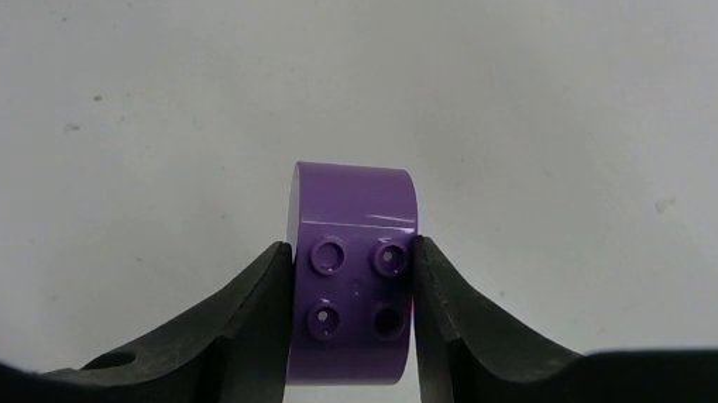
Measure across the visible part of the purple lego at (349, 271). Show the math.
Physical size ≈ 5.8 cm
Edge pixels: (344, 382), (355, 167)
Size in the image = √((355 − 344)² + (382 − 167)²) = 215 px
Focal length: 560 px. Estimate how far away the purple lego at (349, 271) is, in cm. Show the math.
Depth = focal length × physical size / size in the image = 560 × 5.8 / 215 = 15.1 cm
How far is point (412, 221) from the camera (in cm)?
15.0
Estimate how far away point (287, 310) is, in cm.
13.2
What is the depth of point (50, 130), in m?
0.40
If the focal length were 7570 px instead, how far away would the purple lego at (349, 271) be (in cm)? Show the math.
Depth = focal length × physical size / size in the image = 7570 × 5.8 / 215 = 204.2 cm
